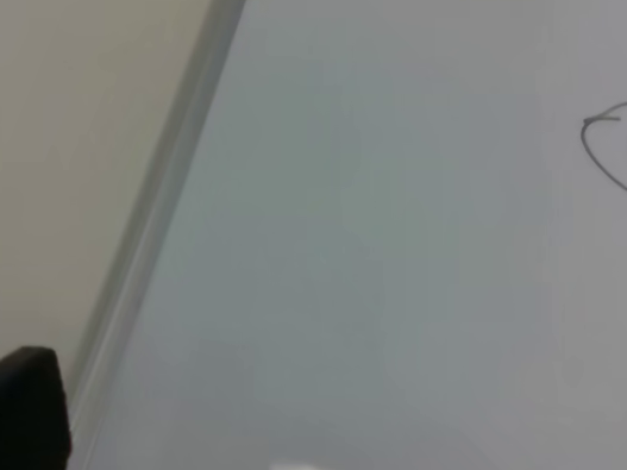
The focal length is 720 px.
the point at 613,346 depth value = 15 inches
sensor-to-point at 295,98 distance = 17 inches
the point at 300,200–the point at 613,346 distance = 7 inches
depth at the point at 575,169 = 17 inches
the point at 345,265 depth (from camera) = 15 inches
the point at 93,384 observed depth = 13 inches
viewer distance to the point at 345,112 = 17 inches
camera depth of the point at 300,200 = 16 inches
